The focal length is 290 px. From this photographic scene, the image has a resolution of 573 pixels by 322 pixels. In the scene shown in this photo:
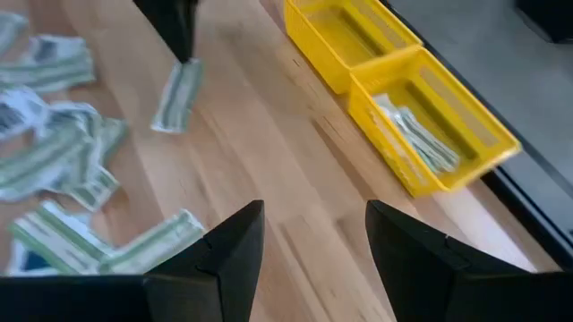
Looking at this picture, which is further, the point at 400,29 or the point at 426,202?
the point at 400,29

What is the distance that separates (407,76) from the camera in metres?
0.354

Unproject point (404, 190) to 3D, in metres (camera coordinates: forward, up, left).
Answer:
(0.307, -0.031, -0.119)

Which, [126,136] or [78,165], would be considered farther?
[126,136]

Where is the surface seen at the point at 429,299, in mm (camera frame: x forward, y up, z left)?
(67, -32, -32)

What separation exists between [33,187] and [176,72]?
180mm

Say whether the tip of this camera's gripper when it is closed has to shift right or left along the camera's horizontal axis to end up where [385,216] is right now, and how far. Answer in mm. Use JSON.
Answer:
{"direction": "right", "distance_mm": 18}

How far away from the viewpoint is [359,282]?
258 millimetres

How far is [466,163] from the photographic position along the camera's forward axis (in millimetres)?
324

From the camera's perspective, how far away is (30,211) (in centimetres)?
24.4

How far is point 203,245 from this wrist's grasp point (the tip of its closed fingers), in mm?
51

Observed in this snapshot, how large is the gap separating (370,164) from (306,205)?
88 mm

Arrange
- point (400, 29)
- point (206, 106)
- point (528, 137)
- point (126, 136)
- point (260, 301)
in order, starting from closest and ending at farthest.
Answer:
point (260, 301), point (126, 136), point (206, 106), point (400, 29), point (528, 137)

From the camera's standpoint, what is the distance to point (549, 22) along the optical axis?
197.9cm

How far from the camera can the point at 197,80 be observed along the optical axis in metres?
0.337

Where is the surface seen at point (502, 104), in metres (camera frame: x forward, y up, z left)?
(1.629, 0.327, -1.192)

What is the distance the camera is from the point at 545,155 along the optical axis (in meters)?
1.493

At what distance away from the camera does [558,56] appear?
6.269ft

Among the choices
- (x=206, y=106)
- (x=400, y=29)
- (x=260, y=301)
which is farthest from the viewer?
(x=400, y=29)

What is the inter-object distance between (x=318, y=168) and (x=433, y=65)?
0.585ft

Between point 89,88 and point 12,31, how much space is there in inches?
4.91

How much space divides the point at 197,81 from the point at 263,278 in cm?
22.9

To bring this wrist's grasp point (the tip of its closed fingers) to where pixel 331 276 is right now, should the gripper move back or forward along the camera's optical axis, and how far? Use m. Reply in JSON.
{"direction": "forward", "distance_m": 0.147}

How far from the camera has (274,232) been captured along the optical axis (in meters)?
0.267

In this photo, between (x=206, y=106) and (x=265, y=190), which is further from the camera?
(x=206, y=106)

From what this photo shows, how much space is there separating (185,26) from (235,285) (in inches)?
11.41

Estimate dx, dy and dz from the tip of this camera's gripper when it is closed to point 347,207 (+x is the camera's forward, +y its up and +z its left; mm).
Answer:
(180, -27, -45)
